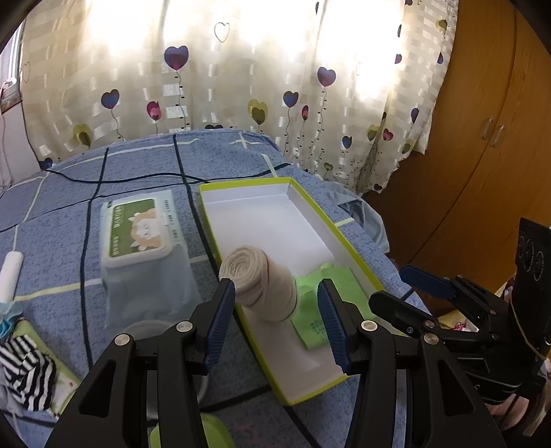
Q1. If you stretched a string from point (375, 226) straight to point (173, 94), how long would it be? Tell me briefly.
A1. The Euclidean distance from point (375, 226) to point (173, 94) measures 73 centimetres.

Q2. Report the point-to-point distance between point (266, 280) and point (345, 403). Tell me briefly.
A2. The 3D distance between point (266, 280) and point (345, 403) comes to 15 centimetres.

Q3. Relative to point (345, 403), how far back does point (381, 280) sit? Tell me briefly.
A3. The depth gap between point (345, 403) and the farther point (381, 280) is 12 centimetres.

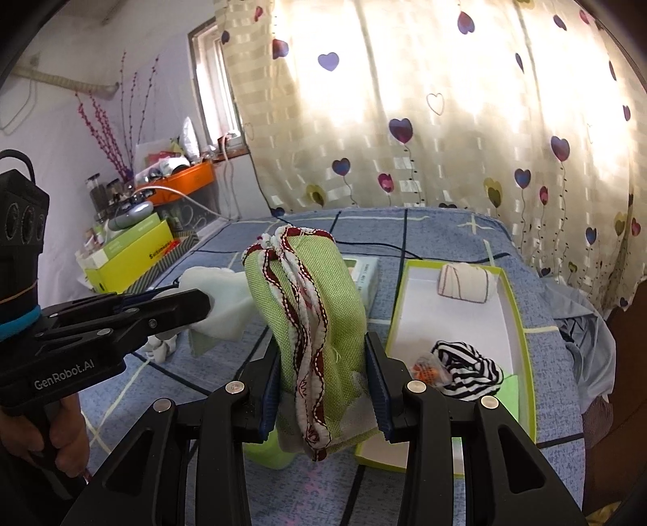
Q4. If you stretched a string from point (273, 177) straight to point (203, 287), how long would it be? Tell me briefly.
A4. The Euclidean distance from point (273, 177) to point (203, 287) measures 57 centimetres.

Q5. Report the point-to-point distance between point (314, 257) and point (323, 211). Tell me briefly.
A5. The 3D distance between point (314, 257) and point (323, 211) comes to 54 centimetres.

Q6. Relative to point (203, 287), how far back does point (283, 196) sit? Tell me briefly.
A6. The depth gap between point (203, 287) and the farther point (283, 196) is 54 centimetres.

